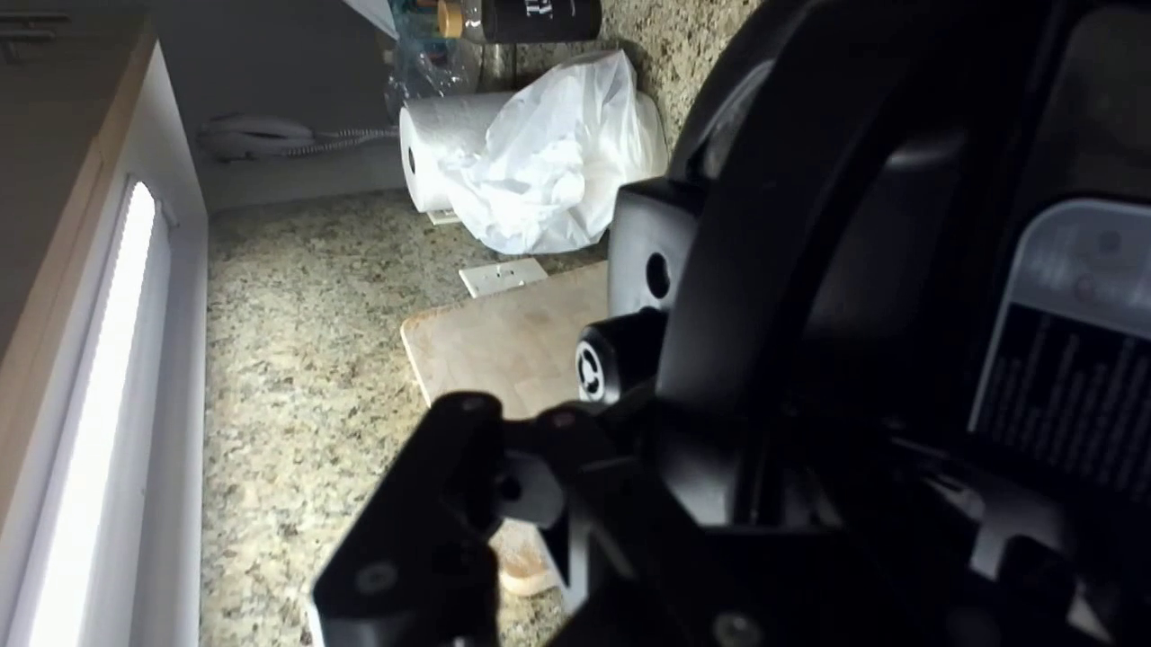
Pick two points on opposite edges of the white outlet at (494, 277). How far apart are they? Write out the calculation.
True size ≈ 10.8 cm
Edge pixels: (464, 284), (541, 268)
Size in pixels = √((541 - 464)² + (284 - 268)²) = 79 px
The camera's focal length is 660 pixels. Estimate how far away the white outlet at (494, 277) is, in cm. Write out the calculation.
Distance from the camera = focal length × true size / size in pixels = 660 × 10.8 / 79 = 90.2 cm
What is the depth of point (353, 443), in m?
0.639
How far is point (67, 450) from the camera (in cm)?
44.7
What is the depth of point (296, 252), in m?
0.934
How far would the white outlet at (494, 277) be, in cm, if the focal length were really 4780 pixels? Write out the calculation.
Distance from the camera = focal length × true size / size in pixels = 4780 × 10.8 / 79 = 653.5 cm
